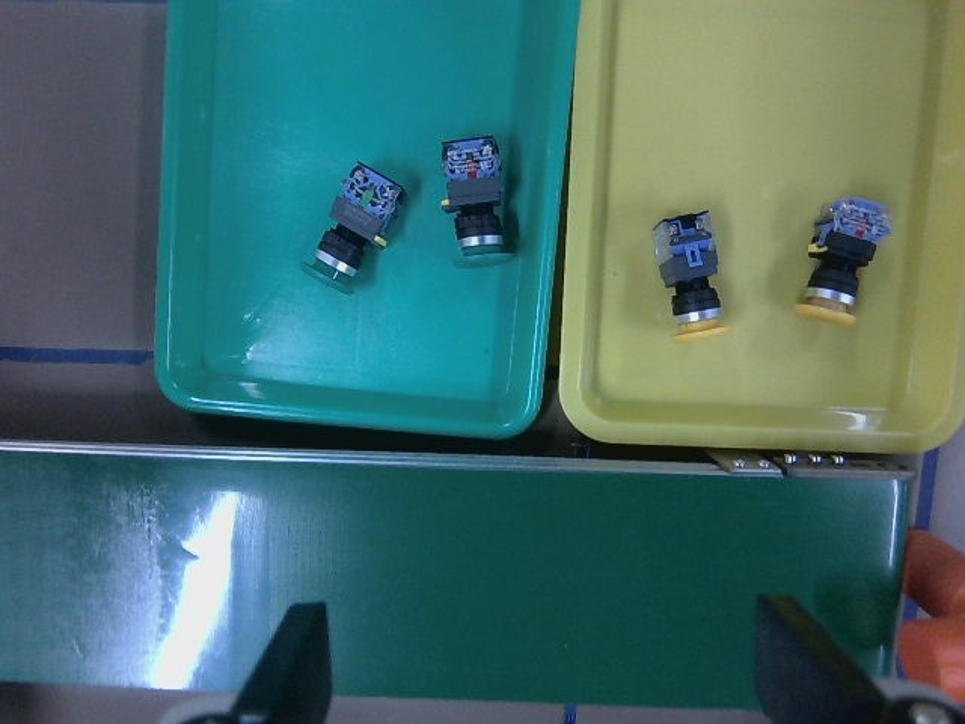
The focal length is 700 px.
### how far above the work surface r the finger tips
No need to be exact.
approximately 307 millimeters

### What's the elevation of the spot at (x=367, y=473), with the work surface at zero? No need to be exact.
approximately 59 millimeters

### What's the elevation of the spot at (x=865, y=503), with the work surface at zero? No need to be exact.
approximately 45 millimeters

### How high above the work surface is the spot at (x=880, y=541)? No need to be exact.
approximately 44 millimeters

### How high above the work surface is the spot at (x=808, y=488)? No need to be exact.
approximately 47 millimeters

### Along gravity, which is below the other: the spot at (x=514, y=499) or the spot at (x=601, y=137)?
the spot at (x=601, y=137)

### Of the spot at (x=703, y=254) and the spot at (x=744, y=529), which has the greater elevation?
the spot at (x=744, y=529)

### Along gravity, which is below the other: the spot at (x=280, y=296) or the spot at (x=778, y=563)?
the spot at (x=280, y=296)

